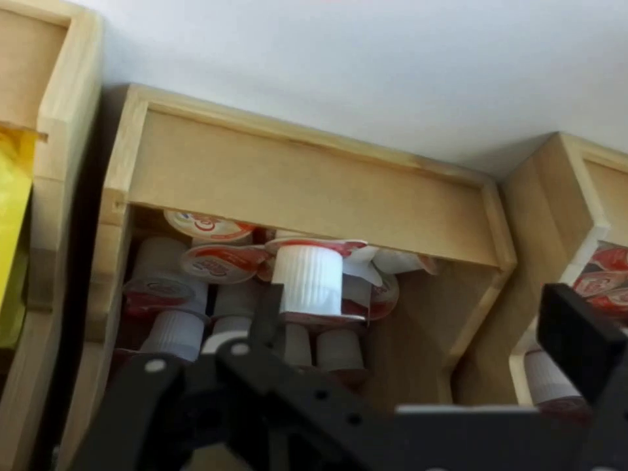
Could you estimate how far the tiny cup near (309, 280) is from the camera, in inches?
7.5in.

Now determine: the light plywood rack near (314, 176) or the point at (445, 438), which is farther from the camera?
The light plywood rack near (314, 176).

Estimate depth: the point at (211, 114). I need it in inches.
7.4in.

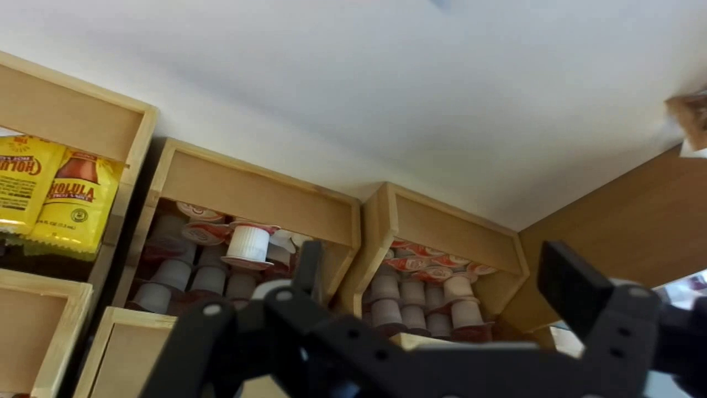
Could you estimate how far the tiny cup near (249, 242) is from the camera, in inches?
12.1in.

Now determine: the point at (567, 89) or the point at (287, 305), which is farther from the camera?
The point at (567, 89).

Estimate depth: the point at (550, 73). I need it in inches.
10.4in.

